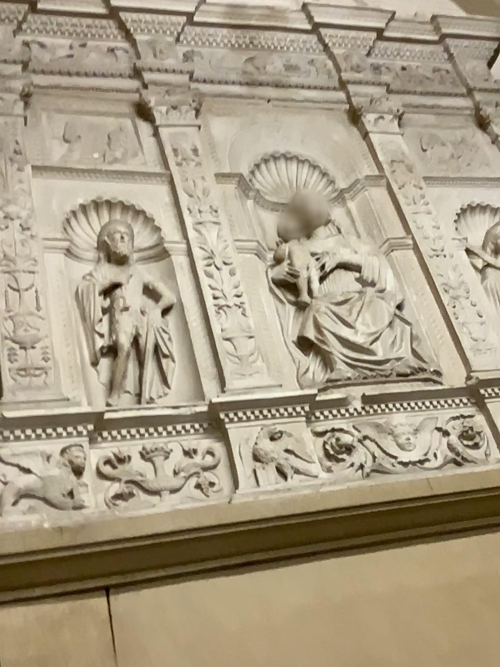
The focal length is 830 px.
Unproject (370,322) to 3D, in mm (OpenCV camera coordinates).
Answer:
(368, -33, 2507)

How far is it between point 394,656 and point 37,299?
128 centimetres

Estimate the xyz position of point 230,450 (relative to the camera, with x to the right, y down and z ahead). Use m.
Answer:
(-0.05, 0.30, 2.10)

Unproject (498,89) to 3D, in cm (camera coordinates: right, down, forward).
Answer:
(104, -102, 345)

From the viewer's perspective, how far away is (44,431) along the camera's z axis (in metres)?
1.95

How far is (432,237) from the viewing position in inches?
111

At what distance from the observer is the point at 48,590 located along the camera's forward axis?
1737mm

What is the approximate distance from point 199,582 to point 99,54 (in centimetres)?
199

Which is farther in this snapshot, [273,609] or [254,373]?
[254,373]

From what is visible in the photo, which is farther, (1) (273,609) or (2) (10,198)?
(2) (10,198)

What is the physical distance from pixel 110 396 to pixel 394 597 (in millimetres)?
876

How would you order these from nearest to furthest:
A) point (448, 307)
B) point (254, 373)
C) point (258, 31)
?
1. point (254, 373)
2. point (448, 307)
3. point (258, 31)

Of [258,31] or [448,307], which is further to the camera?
[258,31]

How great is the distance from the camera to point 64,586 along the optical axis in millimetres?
1747

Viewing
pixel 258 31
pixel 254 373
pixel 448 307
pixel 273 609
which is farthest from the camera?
pixel 258 31

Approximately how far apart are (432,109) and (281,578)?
215cm

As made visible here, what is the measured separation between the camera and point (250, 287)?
8.17 ft

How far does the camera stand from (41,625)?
1694 millimetres

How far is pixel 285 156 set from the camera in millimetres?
2969

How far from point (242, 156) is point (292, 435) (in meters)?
1.16

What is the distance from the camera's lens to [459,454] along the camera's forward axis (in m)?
2.23

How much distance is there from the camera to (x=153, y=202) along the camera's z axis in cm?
263

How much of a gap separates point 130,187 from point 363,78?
1.16m
